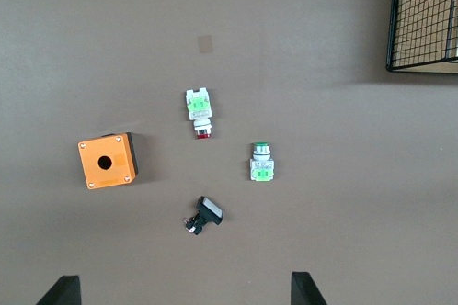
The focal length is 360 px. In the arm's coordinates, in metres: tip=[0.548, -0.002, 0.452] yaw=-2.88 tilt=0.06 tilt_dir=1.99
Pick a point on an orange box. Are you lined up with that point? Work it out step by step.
Orange box: pixel (108, 161)
Where the gripper would land: (202, 144)
Offset right in the picture ~ -0.147 m
Offset up in the picture ~ -0.015 m
Picture right, in the arm's axes = (cos(yaw), sin(yaw)) = (cos(-2.88), sin(-2.88)) = (-0.966, -0.259)
Picture up, in the arm's axes = (-sin(yaw), cos(yaw)) = (0.259, -0.966)
Move = offset right * picture right + offset up * picture up = -0.147 * (-0.966, -0.259) + (-0.015) * (0.259, -0.966) = (0.138, 0.053) m
New position = tip + move = (0.548, -0.002) + (0.138, 0.053) = (0.686, 0.051) m
Length of the move = sqrt(0.138**2 + 0.053**2) = 0.148 m
Lined up (within 0.02 m)? 0.148 >= 0.02, so no
